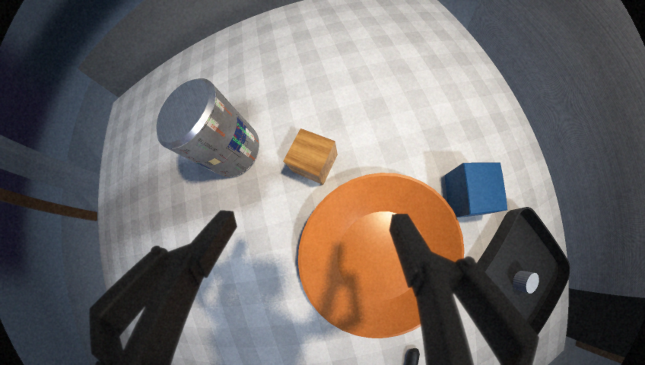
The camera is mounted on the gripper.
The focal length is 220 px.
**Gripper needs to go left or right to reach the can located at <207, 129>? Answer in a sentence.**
Aligning the TCP with the can located at <207, 129> requires a shift to the left.

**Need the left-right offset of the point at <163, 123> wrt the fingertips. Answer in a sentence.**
In the left-right direction, the point at <163, 123> is displaced from the claw by 0.146 m to the left.

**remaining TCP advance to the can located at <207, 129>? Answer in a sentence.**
To be level with the can located at <207, 129>, the gripper must still advance 0.074 m.

